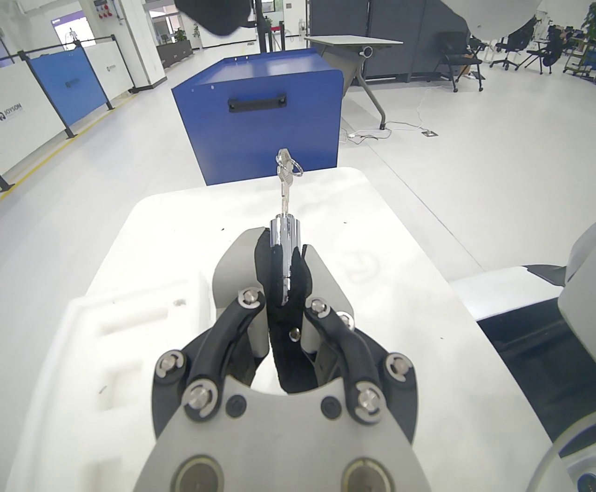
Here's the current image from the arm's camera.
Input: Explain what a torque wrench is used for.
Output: A torque wrench is used to tighten a fastener to a specific torque.
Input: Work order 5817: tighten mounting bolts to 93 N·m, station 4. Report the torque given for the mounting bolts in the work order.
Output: 93 N·m
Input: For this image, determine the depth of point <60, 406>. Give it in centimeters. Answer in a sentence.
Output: Its depth is about 22.8 cm.
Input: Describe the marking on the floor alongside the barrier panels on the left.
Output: A yellow line
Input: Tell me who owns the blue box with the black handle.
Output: I can't tell who owns the blue box from the photo.
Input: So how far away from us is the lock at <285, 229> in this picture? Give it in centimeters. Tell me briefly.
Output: Close to 13.1 cm.
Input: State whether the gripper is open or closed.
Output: Closed on a silver metal object
